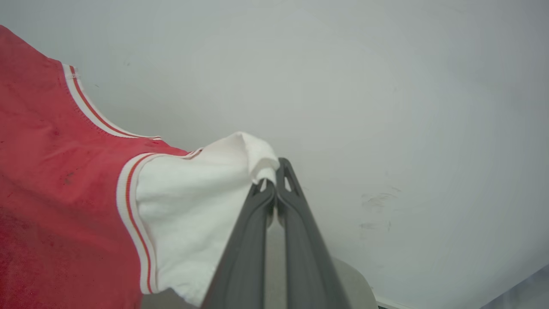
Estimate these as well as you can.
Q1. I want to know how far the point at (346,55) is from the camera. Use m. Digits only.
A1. 0.425

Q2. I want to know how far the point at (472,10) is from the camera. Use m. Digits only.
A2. 0.355

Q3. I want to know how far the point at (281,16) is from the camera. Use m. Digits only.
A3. 0.417

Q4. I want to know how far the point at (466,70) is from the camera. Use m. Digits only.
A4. 0.396

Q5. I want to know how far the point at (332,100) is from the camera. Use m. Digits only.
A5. 0.467

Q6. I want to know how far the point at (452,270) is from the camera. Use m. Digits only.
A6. 0.610

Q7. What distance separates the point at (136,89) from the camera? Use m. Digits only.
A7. 0.541

